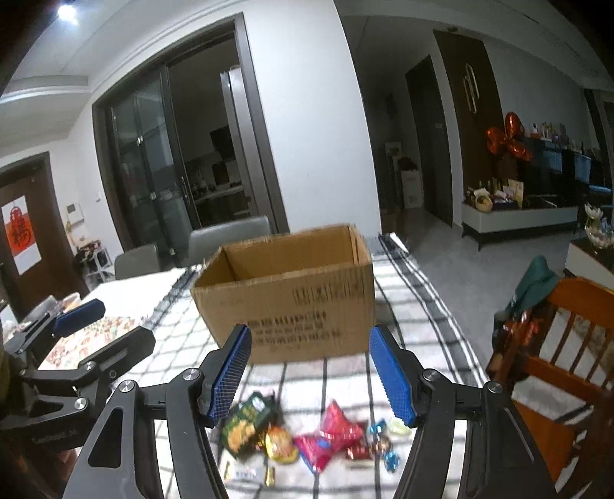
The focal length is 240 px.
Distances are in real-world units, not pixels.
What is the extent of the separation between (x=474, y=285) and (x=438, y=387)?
1.816 m

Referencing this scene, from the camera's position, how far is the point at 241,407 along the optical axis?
0.245m

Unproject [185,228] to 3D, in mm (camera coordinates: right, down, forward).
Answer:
(-991, -282, 1683)

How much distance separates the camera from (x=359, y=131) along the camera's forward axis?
122.0cm

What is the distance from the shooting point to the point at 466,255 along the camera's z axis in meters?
1.831

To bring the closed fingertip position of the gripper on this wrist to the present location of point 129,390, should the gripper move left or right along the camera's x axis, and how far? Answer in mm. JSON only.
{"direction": "left", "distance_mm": 65}

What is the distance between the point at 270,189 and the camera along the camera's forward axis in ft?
4.675

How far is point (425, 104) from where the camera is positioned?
2248 millimetres

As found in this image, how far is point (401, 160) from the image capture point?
3.193m

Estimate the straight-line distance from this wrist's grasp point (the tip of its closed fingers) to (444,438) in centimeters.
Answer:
9.3

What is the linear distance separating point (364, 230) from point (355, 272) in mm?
1302

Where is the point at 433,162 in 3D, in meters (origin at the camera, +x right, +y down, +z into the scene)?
(1.598, -1.322, 2.570)

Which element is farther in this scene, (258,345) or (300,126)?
(300,126)

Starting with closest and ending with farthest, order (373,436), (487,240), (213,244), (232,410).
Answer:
(373,436)
(232,410)
(213,244)
(487,240)

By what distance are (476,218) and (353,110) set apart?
1.521 metres

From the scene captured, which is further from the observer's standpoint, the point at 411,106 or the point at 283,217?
the point at 411,106

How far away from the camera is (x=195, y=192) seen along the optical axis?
348.7 cm

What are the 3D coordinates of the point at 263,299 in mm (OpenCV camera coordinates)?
(-56, 42, 276)

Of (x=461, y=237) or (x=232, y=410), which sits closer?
(x=232, y=410)

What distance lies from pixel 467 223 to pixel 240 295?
2459 mm

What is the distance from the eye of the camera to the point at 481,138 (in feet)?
5.484

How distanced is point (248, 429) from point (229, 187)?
3746 millimetres

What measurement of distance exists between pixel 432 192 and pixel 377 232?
6.569ft

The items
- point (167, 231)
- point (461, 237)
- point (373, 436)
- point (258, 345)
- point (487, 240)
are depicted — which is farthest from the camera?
point (461, 237)

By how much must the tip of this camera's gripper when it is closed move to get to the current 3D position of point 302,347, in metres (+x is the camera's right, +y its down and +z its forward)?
(-0.012, 0.080, 0.186)

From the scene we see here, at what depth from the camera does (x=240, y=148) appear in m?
1.535

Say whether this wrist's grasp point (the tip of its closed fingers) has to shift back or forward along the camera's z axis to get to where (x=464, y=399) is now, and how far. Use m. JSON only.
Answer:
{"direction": "back", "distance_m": 0.069}
